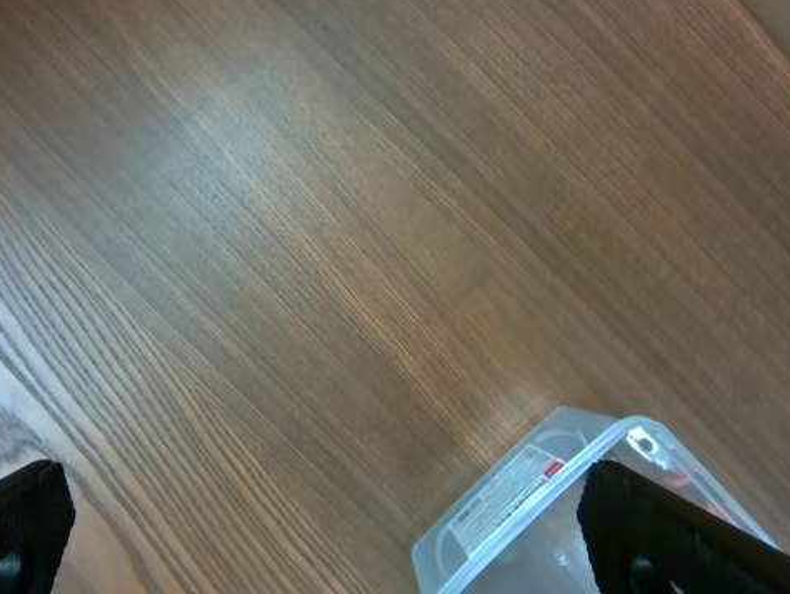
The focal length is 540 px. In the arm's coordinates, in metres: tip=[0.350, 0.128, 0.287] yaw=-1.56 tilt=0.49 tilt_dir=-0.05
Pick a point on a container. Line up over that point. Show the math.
Container: pixel (502, 544)
Where the gripper would land: (316, 353)
Gap right in the image ≈ 0.104 m
Gap up in the image ≈ -0.097 m
Image right, in the arm's axes = (cos(yaw), sin(yaw)) = (cos(-1.56), sin(-1.56)) = (0.011, -1.000)
Image up, in the arm's axes = (-sin(yaw), cos(yaw)) = (1.000, 0.011)
Move = gap right × image right + gap up × image up = 0.104 × (0.011, -1.000) + (-0.097) × (1.000, 0.011) = (-0.096, -0.105) m
Target = tip + move = (0.350, 0.128) + (-0.096, -0.105) = (0.254, 0.023) m
Distance to move = √((-0.096)² + (-0.105)²) = 0.142 m
Already lined up (within 0.02 m)? 0.142 ≥ 0.02, so no
